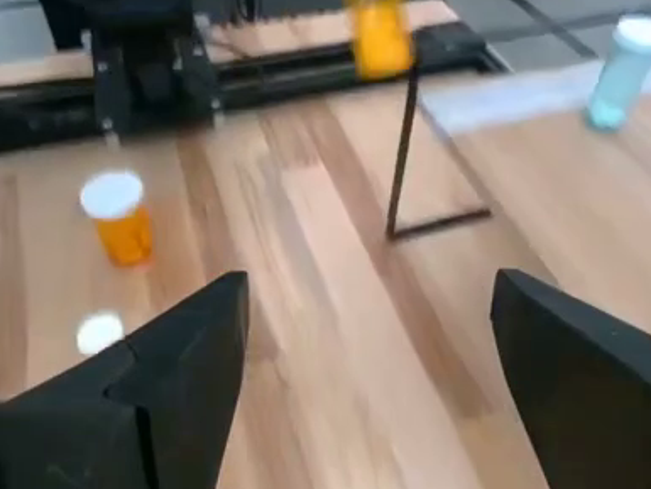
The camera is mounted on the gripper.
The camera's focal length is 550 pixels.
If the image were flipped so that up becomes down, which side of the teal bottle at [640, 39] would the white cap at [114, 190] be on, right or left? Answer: left
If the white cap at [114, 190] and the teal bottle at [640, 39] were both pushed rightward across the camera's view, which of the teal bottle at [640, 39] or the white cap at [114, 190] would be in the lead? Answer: the teal bottle
